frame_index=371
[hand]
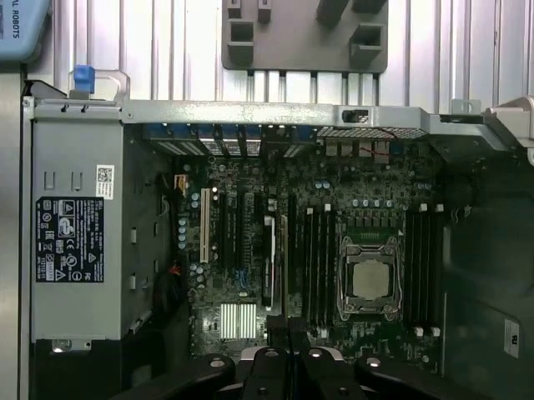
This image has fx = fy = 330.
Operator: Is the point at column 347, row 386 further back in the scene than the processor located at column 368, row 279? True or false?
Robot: False.
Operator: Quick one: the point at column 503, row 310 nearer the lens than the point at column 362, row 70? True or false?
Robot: True.
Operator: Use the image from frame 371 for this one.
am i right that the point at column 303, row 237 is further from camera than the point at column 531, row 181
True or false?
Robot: True.
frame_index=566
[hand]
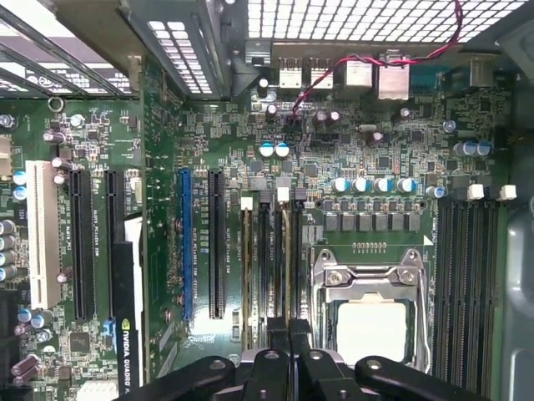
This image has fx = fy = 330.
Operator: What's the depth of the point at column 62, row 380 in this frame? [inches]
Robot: 8.1 in.
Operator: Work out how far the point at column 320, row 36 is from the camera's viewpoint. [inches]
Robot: 6.3 in.
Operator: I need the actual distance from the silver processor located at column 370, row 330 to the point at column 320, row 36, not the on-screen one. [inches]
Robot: 6.7 in.
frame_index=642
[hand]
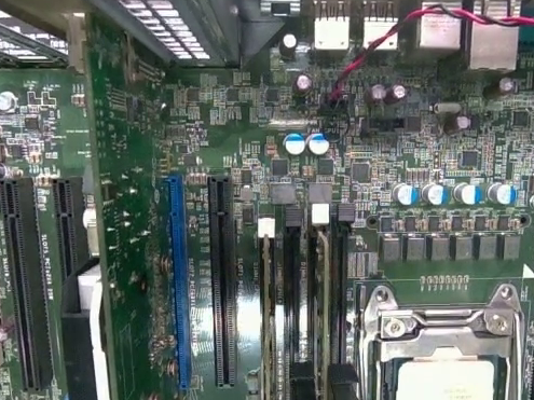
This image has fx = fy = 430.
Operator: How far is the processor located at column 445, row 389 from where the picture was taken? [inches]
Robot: 7.1 in.
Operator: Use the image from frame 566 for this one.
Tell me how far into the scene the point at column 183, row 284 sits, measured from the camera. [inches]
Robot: 7.6 in.
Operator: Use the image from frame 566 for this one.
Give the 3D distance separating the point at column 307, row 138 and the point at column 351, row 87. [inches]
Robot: 1.6 in.
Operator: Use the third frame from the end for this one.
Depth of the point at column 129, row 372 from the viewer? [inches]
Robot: 10.0 in.
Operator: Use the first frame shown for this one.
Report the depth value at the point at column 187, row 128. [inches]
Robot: 10.8 in.
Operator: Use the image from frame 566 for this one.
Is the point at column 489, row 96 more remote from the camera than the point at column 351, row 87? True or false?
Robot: True.
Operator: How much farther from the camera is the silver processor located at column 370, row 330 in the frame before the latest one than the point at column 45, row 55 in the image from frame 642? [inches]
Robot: 1.8 in.
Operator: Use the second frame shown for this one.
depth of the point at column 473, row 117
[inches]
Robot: 8.2 in.
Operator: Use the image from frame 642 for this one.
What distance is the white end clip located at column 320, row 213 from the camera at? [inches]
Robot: 6.3 in.
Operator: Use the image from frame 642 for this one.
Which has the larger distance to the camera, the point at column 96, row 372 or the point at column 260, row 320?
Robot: The point at column 260, row 320.
